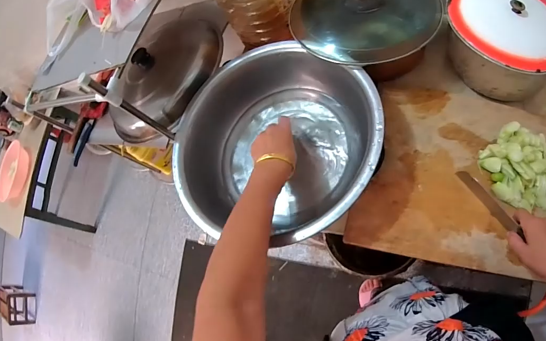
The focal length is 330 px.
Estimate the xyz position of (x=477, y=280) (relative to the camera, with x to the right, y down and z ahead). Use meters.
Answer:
(0.734, 0.392, 0.959)

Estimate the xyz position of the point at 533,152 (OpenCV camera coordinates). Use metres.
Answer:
(0.407, -0.045, 0.394)

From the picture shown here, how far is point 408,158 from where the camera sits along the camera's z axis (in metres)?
0.489

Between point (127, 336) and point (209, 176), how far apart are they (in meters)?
1.330

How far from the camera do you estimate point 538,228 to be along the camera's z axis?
29.1cm

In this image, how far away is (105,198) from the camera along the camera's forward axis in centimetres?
171.3

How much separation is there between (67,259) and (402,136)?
6.251 ft

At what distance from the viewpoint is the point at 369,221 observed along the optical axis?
0.477 meters

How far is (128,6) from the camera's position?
431 millimetres

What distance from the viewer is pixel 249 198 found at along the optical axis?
397mm

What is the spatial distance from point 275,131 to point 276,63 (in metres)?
0.134

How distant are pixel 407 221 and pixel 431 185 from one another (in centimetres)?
7.1

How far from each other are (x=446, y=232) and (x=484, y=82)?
0.872ft

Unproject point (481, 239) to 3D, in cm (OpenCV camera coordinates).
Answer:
(31.3, 10.0, 40.9)

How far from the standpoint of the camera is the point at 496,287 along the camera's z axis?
93.6 centimetres

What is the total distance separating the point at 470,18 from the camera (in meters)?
0.400

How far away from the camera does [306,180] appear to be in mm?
574
